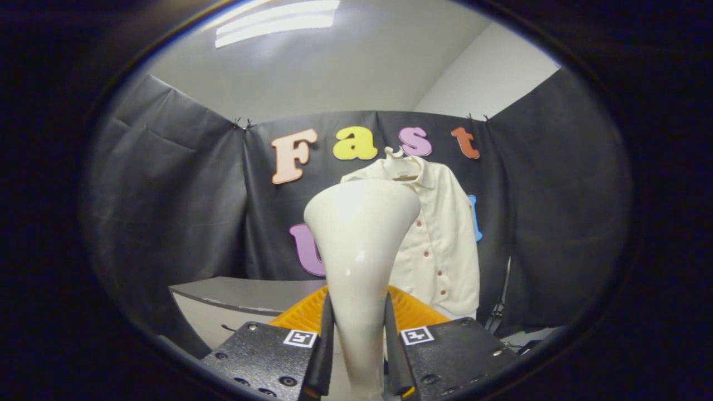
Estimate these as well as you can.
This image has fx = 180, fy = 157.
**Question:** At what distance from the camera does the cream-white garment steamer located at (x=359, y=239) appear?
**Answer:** Approx. 110 millimetres.

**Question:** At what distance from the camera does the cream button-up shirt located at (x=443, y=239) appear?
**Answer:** Approx. 427 millimetres.

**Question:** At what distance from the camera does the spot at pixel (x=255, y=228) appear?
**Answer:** Approx. 704 millimetres.

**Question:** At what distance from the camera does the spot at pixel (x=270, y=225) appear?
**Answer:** Approx. 735 millimetres.

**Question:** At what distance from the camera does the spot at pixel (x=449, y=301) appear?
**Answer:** Approx. 389 millimetres.

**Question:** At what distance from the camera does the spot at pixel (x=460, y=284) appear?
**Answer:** Approx. 399 millimetres.

